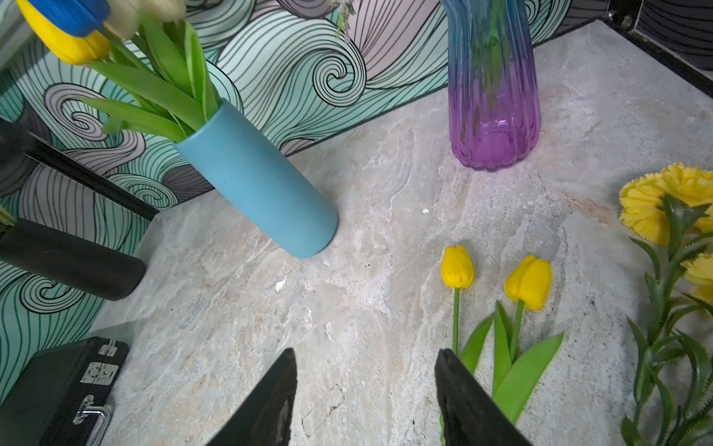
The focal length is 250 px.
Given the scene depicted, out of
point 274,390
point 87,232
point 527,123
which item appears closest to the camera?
point 274,390

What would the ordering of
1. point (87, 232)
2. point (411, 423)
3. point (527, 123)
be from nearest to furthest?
point (411, 423) < point (527, 123) < point (87, 232)

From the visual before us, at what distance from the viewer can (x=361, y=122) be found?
58.3cm

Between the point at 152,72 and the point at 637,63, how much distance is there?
1.887ft

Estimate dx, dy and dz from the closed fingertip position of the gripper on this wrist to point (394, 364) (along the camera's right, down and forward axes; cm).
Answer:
(3.4, 9.5, 17.7)

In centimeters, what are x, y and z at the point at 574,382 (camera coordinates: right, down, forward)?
(17.6, 12.6, 20.8)

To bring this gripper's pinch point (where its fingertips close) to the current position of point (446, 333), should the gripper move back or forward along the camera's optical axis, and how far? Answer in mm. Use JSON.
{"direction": "forward", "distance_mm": 173}

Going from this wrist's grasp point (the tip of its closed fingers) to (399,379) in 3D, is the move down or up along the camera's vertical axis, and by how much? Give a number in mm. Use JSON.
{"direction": "down", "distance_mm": 105}

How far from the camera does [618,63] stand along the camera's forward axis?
1.169 ft

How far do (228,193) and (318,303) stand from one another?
7.06 inches

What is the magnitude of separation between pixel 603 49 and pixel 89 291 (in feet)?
3.467

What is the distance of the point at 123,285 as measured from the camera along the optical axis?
57.6 cm

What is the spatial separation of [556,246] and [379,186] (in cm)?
25.2

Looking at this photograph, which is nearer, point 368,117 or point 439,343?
point 439,343

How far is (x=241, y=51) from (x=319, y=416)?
573 mm

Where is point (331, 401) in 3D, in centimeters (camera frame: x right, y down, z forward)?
(-3.5, 18.8, 27.9)

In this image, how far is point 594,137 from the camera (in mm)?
313

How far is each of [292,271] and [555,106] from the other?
459 millimetres

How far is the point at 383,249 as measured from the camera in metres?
0.358

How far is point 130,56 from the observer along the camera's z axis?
0.646 feet

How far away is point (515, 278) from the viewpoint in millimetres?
242

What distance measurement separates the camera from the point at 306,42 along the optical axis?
46.8cm

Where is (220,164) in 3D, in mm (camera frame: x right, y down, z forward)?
(-155, -56, 270)

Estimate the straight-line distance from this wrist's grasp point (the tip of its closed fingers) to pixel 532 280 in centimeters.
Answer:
20.9

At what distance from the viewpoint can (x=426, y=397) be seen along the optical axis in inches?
9.67

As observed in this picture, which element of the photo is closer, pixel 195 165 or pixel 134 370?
pixel 195 165

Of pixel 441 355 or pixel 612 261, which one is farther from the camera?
pixel 612 261
